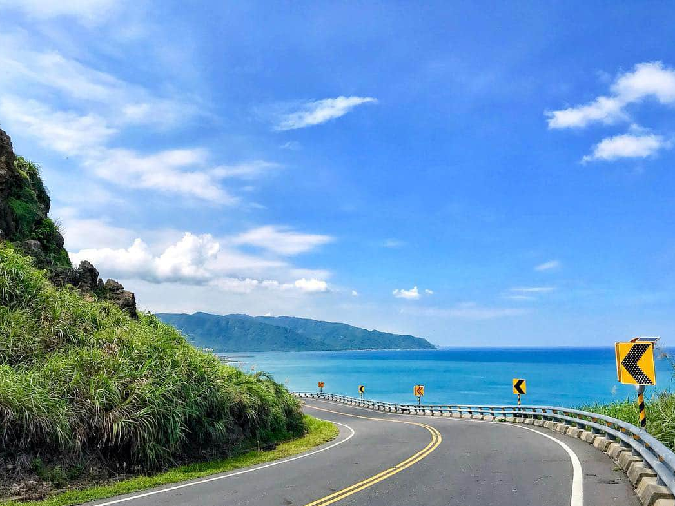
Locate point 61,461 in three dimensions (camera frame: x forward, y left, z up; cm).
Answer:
(1120, 605, -457)

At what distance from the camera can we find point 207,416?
15.5 meters

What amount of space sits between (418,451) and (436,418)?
21.6 m

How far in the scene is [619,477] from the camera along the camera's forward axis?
1036 cm

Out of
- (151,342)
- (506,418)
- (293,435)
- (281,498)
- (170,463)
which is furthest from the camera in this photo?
(506,418)

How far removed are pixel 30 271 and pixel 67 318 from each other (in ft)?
8.69

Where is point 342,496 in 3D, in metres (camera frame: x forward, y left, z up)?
(9.38, -0.09, -4.45)

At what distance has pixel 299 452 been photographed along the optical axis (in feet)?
57.2

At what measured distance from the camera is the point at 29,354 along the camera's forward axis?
13653 mm

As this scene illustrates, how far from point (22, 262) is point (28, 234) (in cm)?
717

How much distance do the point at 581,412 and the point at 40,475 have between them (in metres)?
17.0

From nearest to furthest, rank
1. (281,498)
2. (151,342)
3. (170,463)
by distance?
(281,498) < (170,463) < (151,342)

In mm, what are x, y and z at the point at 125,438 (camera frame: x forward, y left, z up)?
(12152, 5045, -4415)

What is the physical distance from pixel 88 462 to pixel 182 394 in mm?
3020

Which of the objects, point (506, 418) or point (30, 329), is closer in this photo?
point (30, 329)

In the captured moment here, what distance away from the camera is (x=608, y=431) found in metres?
14.2

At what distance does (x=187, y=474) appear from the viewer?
1227 cm

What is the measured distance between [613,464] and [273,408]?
12315 millimetres

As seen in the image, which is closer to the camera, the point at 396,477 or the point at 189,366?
the point at 396,477

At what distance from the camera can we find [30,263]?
19.0 metres

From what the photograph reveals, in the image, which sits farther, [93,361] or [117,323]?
[117,323]

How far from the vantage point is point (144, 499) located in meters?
9.62

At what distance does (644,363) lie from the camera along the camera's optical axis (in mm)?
11243
